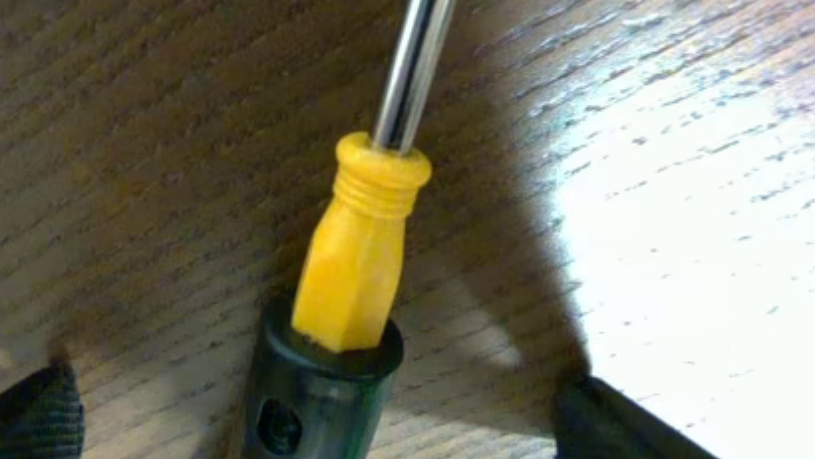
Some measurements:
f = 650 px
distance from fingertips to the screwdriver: 26 millimeters.
